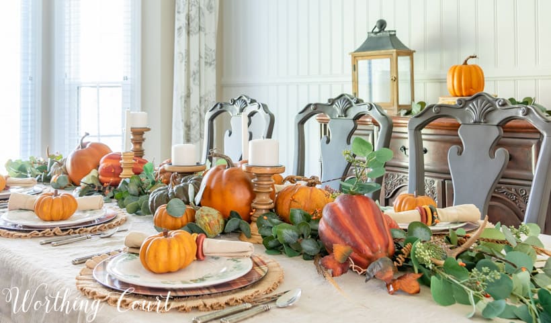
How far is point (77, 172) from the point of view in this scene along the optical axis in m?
1.77

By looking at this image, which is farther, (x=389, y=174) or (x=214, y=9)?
(x=214, y=9)

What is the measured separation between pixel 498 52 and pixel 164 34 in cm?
232

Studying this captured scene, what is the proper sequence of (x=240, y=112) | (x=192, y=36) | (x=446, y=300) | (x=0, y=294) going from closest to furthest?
(x=446, y=300), (x=0, y=294), (x=240, y=112), (x=192, y=36)

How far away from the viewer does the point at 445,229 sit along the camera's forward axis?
110 centimetres

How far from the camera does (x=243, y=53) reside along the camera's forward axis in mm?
4180

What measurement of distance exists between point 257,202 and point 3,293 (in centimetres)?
52

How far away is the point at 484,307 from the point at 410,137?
3.56 ft

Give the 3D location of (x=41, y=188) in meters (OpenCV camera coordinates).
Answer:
(-0.78, 0.09, 1.78)

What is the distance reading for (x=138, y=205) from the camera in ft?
4.65

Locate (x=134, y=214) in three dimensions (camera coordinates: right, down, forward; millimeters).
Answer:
(-377, 142, 1429)

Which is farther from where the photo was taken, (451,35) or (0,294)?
(451,35)

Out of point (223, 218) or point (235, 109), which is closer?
point (223, 218)

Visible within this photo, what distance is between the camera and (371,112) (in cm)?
190

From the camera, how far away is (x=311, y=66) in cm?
367

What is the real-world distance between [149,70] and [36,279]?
3182mm

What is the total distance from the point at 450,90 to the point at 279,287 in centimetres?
212

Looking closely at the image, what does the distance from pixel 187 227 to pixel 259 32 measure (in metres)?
3.17

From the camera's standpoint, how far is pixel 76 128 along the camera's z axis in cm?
370

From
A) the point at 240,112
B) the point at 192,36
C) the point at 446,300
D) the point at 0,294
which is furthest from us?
the point at 192,36

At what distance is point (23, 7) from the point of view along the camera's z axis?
3.49 m

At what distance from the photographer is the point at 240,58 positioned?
4.21 meters

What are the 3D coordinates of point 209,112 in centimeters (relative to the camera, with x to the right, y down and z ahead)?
(-33, -25, 269)
